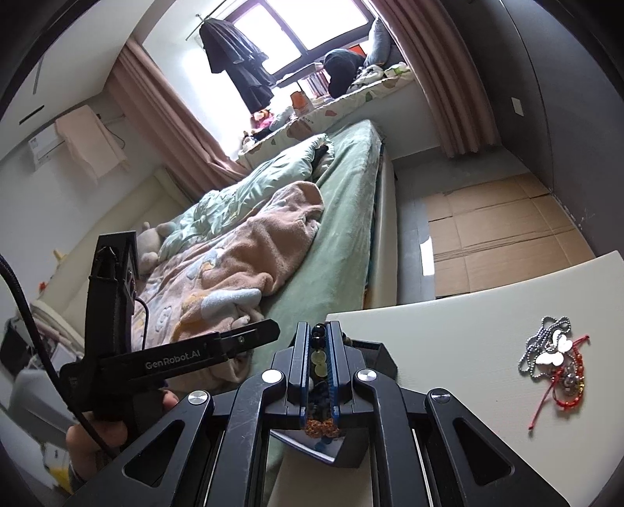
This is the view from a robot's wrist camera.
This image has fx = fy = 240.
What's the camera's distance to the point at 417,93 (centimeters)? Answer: 108.2 centimetres.
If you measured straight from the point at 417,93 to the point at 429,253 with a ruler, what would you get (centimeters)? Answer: 104.3 centimetres.
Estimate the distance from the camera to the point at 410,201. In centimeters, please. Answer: 121.1 centimetres.
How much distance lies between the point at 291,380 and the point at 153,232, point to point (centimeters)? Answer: 161.3 centimetres.
